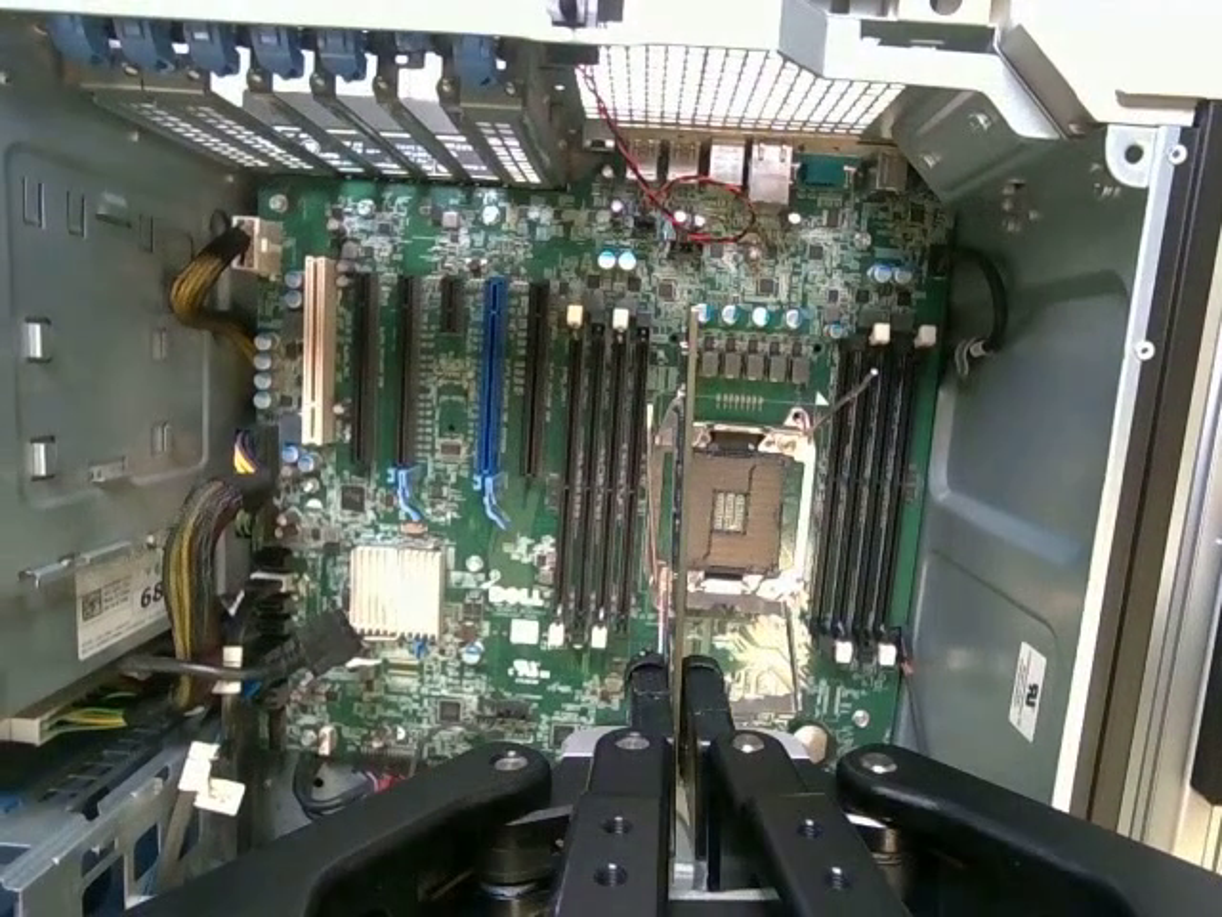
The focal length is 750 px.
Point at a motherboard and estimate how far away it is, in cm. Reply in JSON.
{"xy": [554, 415], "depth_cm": 35.7}
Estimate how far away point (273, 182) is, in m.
0.35
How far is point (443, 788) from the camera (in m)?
0.10
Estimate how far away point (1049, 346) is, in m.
0.26
